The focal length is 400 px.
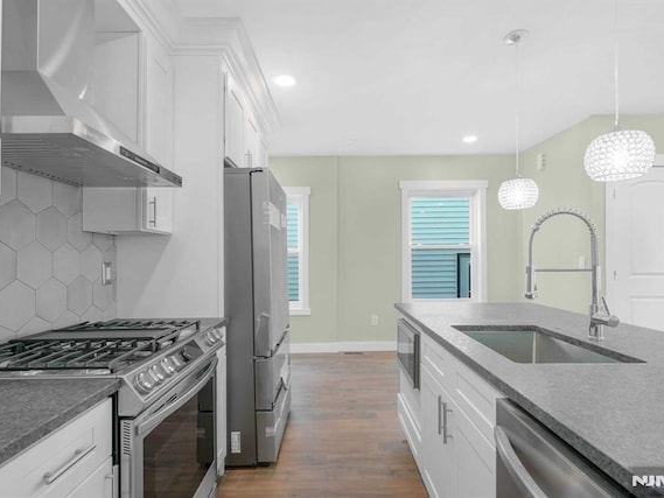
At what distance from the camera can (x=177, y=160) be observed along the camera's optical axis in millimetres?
2312

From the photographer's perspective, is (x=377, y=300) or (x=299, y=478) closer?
(x=299, y=478)

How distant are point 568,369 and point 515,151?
472 centimetres

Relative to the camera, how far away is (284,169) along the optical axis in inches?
206

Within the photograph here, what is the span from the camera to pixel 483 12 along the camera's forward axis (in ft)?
7.46

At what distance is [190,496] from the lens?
5.24ft

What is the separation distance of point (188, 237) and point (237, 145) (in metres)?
0.78

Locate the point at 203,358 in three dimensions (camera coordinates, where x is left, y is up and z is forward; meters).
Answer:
(0.56, -0.48, 1.73)

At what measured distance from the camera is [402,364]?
8.60ft

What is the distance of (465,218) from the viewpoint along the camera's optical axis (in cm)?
552

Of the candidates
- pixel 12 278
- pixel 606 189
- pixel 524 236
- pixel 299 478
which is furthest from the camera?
pixel 524 236

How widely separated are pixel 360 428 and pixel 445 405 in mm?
1433

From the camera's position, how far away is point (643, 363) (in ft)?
3.93

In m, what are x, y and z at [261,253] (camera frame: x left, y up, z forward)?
(0.41, -0.03, 2.31)

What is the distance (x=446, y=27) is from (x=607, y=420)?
7.72 feet

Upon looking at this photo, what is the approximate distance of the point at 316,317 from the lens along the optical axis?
5202 mm

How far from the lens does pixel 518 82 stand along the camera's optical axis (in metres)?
3.16

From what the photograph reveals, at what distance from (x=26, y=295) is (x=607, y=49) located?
11.9ft

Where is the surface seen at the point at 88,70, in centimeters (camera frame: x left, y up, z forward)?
(102, 75, 165)

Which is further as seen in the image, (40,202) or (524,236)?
(524,236)

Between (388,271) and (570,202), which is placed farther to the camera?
(388,271)

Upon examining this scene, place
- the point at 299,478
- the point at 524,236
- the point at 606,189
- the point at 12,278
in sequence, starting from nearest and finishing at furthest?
1. the point at 12,278
2. the point at 299,478
3. the point at 606,189
4. the point at 524,236

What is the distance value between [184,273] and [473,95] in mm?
2757
